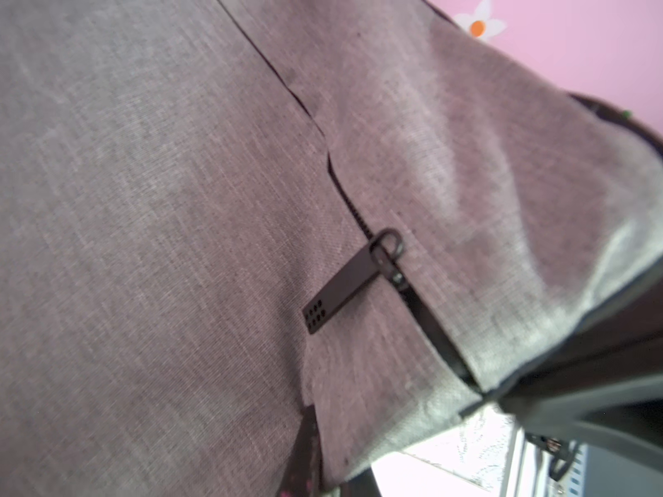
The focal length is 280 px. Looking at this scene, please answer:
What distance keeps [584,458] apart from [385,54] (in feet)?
1.596

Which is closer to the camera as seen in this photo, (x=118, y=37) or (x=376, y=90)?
(x=376, y=90)

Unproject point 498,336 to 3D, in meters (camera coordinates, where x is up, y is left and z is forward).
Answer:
(-0.018, -0.037, 0.060)

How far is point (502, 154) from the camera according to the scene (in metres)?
0.068

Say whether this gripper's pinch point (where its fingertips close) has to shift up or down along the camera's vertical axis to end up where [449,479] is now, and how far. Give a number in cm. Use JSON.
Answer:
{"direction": "down", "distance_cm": 15.9}

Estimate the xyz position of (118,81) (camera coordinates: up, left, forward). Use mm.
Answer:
(57, 77, 103)

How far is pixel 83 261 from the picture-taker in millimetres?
89

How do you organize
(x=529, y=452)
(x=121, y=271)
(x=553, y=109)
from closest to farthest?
(x=553, y=109) → (x=121, y=271) → (x=529, y=452)

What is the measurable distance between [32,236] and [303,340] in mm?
93

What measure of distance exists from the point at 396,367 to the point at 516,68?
0.080 m

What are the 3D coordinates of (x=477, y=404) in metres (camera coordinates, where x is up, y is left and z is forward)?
(-0.034, -0.035, 0.065)

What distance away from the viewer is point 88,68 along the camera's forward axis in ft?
0.331

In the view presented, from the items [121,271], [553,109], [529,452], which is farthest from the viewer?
[529,452]

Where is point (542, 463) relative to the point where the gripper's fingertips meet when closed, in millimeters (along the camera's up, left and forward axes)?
(-180, -242, 219)

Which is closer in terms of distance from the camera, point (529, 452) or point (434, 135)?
point (434, 135)

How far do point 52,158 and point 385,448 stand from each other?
0.133 metres

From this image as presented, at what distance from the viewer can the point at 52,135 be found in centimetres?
9.5

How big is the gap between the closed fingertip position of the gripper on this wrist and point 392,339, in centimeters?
3.9

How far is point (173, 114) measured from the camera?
104 millimetres

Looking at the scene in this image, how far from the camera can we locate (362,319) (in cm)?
8.3

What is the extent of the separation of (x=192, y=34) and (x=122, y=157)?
0.179 feet

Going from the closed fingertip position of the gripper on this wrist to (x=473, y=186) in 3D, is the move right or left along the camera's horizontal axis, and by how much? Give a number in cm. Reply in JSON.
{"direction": "right", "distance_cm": 3.4}

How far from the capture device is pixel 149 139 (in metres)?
0.101

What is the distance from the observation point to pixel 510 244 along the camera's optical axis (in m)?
0.061

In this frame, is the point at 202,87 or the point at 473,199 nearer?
the point at 473,199

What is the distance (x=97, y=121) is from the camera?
3.87 inches

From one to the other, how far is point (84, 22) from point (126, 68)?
0.82 inches
